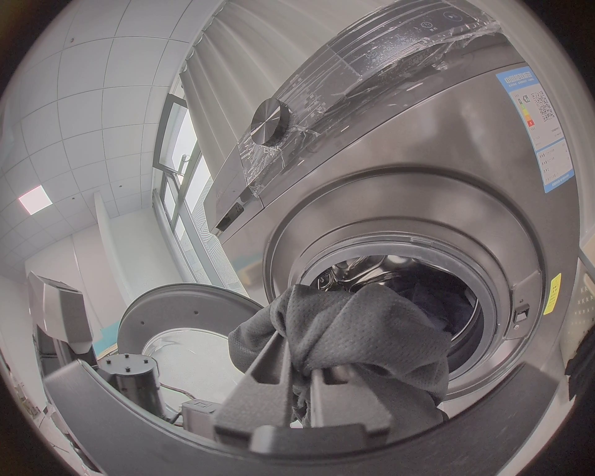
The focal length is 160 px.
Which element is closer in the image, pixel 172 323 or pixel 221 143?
pixel 172 323

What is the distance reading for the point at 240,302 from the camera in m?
0.286

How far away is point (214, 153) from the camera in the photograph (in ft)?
3.426

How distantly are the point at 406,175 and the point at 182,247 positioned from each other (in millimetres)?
3867

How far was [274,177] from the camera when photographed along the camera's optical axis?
0.198 metres

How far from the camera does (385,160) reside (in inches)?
4.89

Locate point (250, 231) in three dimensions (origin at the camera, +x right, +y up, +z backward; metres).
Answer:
(-0.081, 0.010, -0.273)

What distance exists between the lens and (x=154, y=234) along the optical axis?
2.854m

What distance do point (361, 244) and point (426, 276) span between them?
383 mm

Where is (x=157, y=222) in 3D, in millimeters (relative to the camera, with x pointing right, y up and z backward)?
(-3203, 355, -2963)

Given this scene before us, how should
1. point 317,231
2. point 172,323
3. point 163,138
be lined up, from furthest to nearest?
point 163,138 > point 172,323 > point 317,231

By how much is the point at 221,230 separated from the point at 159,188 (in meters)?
4.066

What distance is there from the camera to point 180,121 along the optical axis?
1.650 metres

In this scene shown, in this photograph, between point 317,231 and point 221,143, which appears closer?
point 317,231

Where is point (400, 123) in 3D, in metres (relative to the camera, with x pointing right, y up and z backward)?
(0.087, 0.096, -0.104)

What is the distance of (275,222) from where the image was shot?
0.759ft

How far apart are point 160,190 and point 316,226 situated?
4.193m

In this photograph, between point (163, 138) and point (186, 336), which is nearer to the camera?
point (186, 336)

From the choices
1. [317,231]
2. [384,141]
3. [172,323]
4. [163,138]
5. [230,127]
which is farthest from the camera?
[163,138]

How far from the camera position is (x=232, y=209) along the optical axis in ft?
0.896

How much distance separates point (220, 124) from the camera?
3.017ft

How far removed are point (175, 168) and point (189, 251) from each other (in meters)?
1.558

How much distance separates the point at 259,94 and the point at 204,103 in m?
0.681
